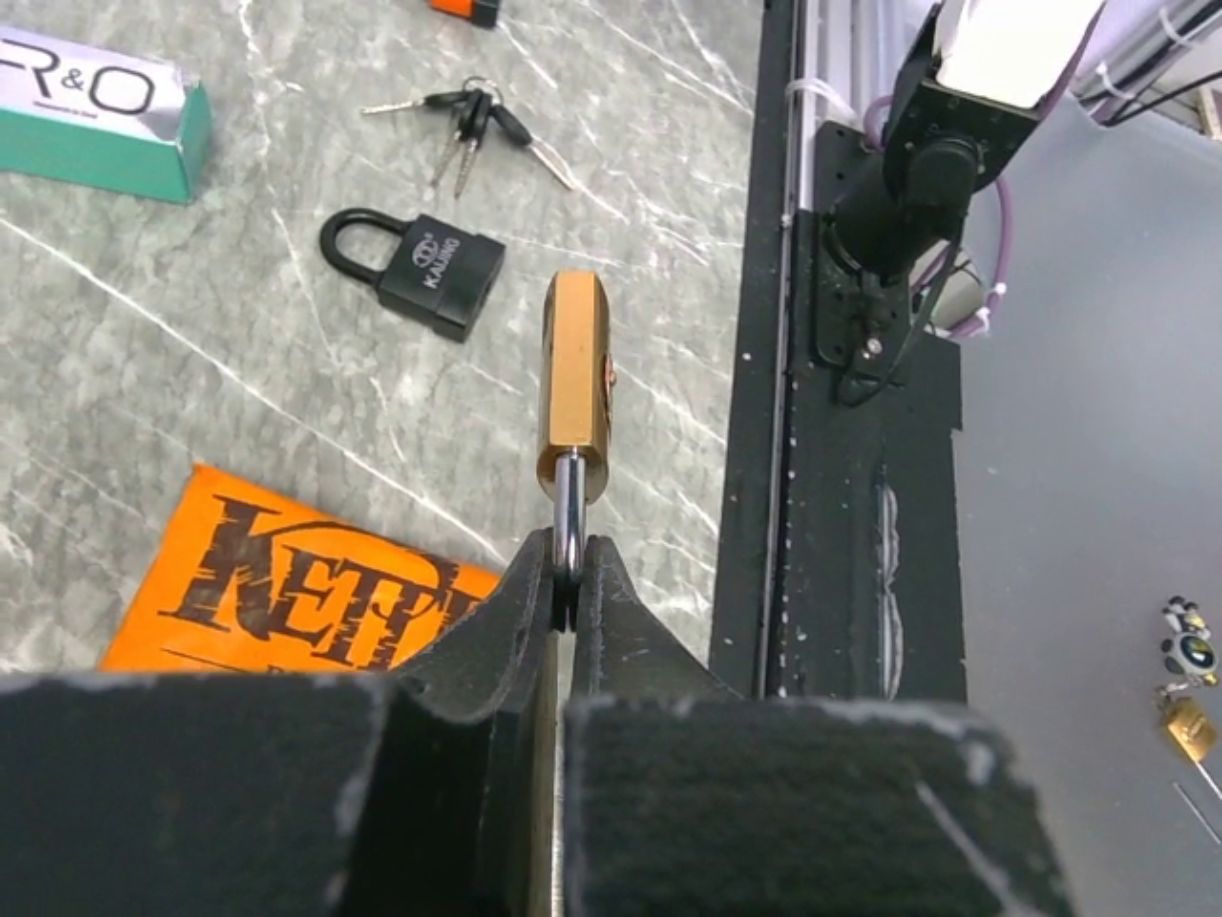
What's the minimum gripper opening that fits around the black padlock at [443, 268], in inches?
2 in.

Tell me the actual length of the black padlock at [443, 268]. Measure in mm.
90 mm.

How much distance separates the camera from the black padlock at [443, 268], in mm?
372 mm.

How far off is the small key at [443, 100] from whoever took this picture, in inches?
17 in.

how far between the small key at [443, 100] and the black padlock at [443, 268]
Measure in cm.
13 cm.

